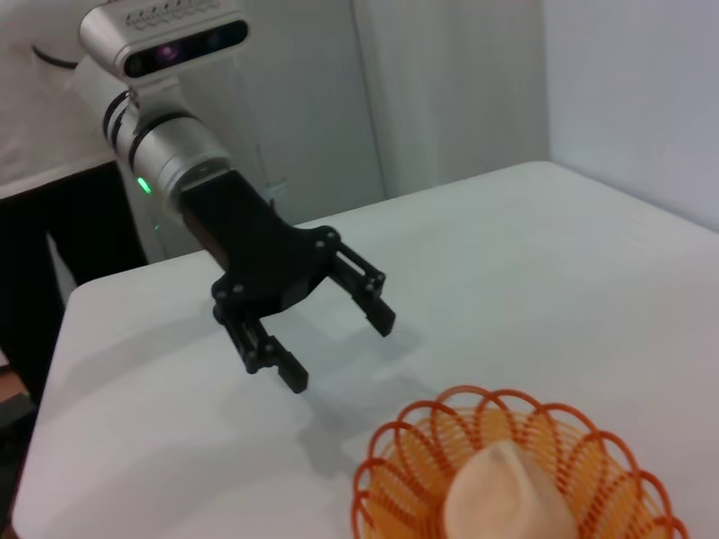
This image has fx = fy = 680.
<question>Camera-to-surface at (292, 346) range?
A. 0.99 m
B. 0.59 m
C. 0.35 m</question>
<answer>B.</answer>
<question>Camera-to-surface at (503, 76) range?
A. 1.53 m
B. 1.05 m</question>
<answer>B.</answer>
<question>Camera-to-surface at (675, 293) range?
A. 1.44 m
B. 0.36 m
C. 0.91 m
D. 0.57 m</question>
<answer>D.</answer>
